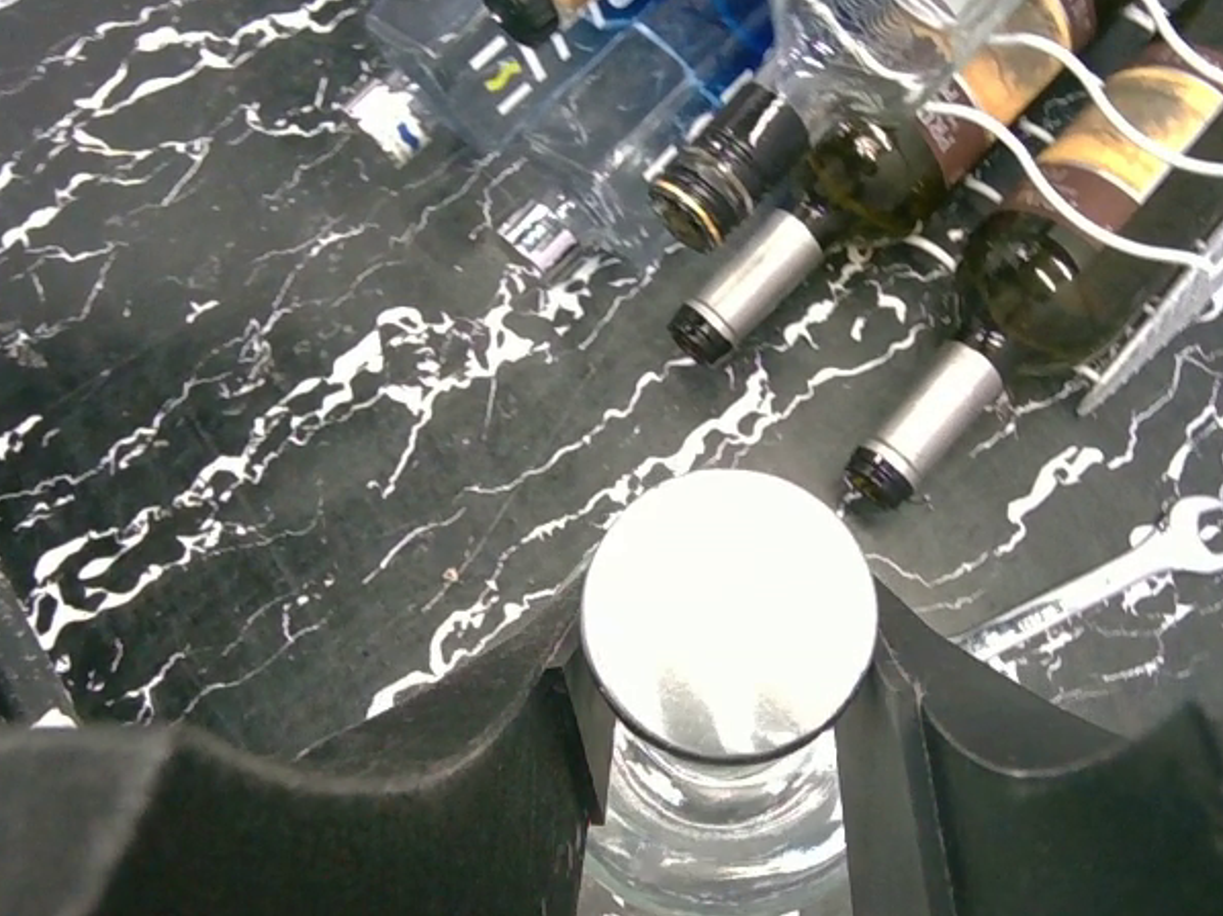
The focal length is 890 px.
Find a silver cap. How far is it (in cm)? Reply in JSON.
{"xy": [729, 596], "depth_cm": 10.1}
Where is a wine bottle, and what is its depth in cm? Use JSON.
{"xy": [886, 166], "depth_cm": 36.2}
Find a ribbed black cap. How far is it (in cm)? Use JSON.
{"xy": [518, 5], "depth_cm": 27.3}
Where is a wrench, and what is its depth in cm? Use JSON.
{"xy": [1174, 551], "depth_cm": 38.4}
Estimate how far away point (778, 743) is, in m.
0.095
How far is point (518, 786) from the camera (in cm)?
7.7
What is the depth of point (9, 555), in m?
0.395
